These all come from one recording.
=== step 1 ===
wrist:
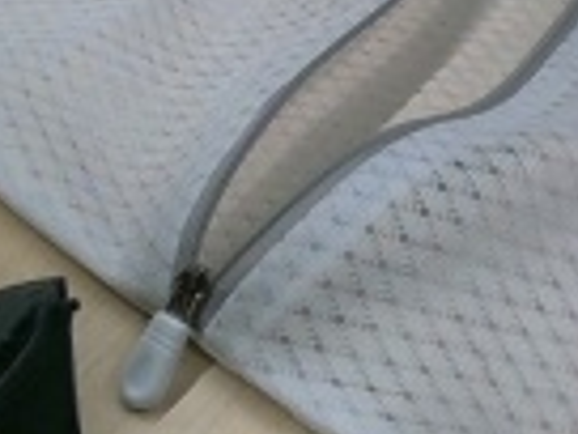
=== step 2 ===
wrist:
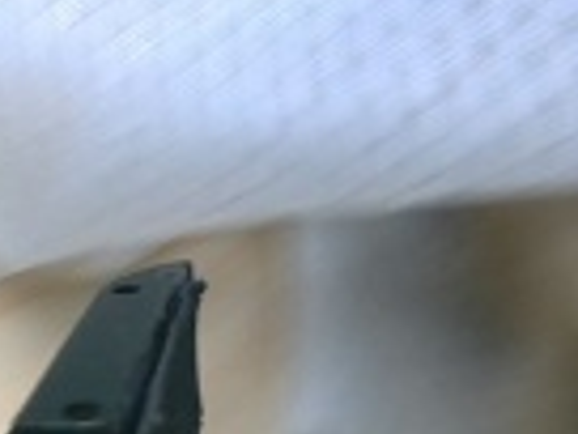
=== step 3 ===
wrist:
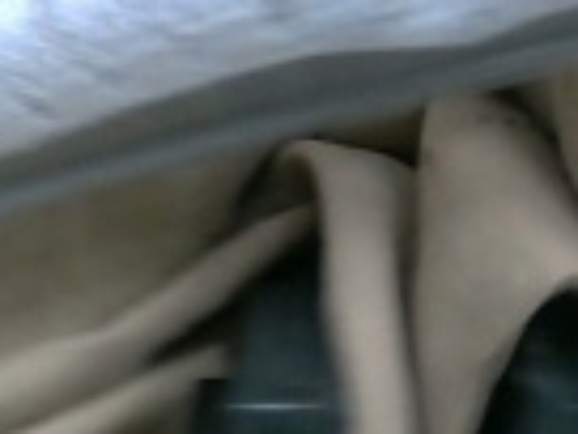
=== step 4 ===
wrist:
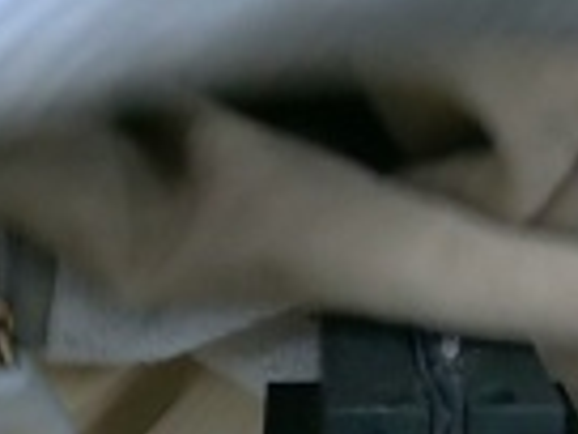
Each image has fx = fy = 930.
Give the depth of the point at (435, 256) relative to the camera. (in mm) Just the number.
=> 87
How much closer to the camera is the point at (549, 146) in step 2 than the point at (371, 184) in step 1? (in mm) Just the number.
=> 70
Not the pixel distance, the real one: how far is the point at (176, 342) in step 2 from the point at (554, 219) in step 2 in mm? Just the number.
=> 144
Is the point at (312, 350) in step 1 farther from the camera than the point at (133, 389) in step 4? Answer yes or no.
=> yes
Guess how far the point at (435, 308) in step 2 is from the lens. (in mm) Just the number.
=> 196
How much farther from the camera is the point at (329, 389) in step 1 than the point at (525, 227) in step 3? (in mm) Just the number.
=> 102
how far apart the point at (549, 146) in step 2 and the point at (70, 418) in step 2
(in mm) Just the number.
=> 95
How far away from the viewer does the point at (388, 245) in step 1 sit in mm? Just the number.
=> 205
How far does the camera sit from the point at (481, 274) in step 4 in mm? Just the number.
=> 87
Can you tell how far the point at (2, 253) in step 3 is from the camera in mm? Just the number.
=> 96
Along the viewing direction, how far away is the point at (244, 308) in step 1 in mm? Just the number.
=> 195
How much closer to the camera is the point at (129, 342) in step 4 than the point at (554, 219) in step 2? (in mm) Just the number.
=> 121
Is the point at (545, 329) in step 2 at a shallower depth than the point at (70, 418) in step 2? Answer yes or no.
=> no
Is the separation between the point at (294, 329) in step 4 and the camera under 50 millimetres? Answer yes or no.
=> no
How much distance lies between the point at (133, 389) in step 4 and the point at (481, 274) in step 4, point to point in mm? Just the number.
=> 38
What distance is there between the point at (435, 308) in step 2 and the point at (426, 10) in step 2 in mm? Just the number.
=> 72
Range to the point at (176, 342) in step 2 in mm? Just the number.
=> 92
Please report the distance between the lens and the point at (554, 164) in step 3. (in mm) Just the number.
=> 89
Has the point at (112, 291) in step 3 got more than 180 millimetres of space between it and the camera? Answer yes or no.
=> no
